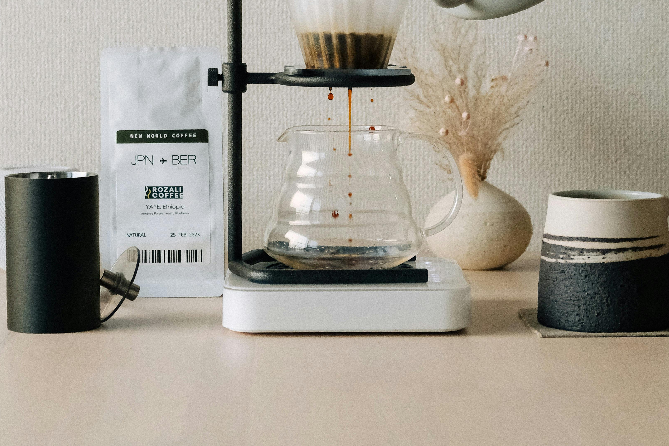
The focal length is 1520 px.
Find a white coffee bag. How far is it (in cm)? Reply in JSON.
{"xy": [162, 166], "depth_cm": 104.7}
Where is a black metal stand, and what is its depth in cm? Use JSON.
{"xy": [234, 98], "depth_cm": 102.8}
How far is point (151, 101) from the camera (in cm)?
104.8
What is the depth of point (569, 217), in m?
0.951
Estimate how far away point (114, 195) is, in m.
1.044
